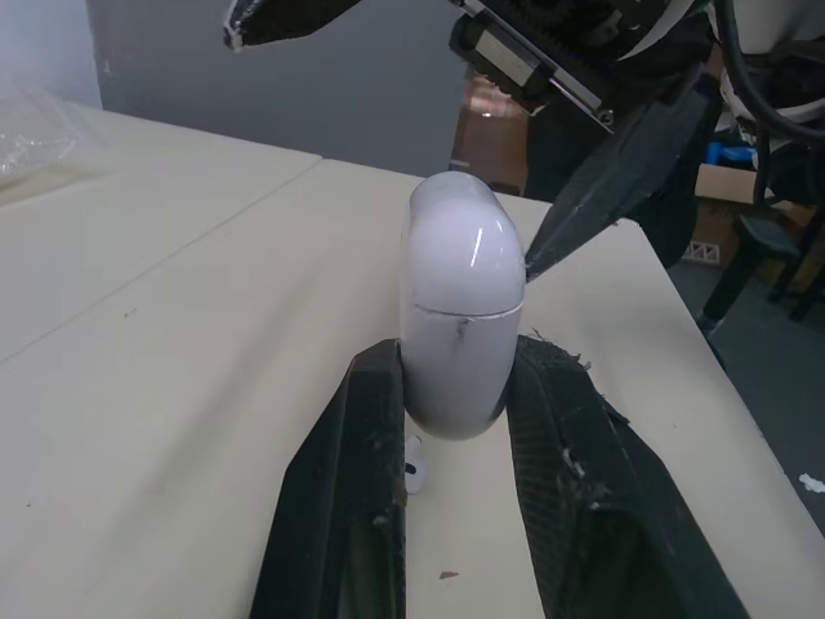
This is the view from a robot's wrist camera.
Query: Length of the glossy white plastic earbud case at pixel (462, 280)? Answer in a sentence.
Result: It comes to about 5 cm.
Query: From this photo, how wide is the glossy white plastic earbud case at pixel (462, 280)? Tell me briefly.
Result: 2 cm, roughly.
